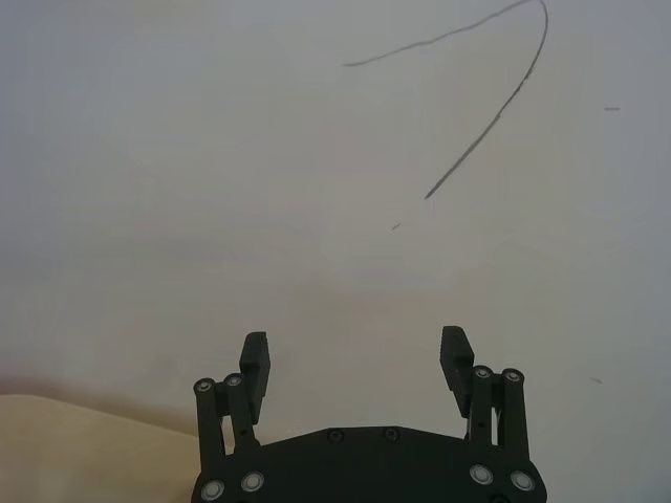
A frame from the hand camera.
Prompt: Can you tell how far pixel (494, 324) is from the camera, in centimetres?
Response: 25.3 cm

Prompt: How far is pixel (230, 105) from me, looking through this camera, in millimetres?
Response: 197 mm

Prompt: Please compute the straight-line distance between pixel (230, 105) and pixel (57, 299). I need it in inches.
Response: 6.6 in

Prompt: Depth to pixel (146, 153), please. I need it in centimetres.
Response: 20.6 cm

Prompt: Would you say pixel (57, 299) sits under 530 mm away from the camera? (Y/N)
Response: Y

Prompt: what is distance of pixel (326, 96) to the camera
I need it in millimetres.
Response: 199 mm

